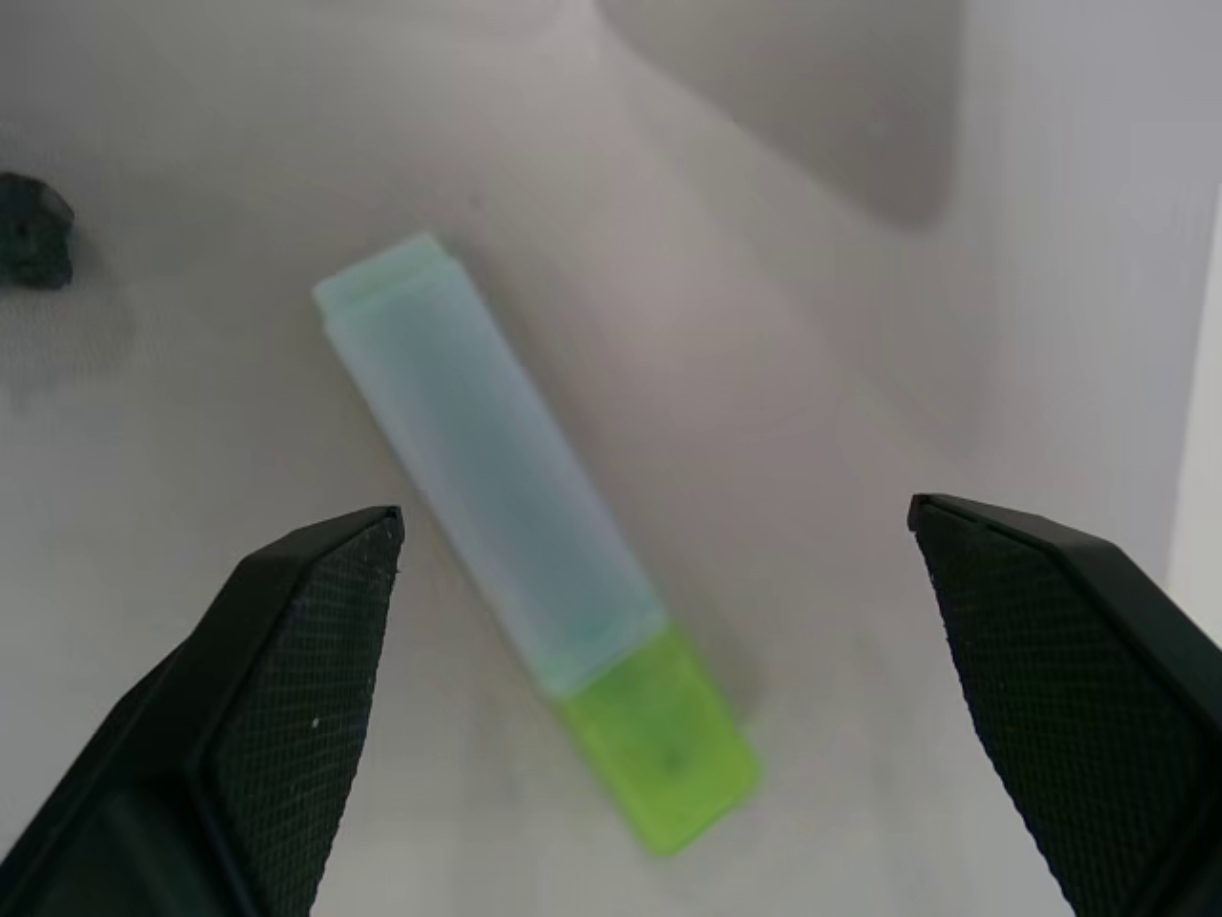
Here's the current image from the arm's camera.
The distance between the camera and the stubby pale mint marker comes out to 144 mm.
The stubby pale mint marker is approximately 29 mm in width.
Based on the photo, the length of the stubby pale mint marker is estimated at 125 mm.
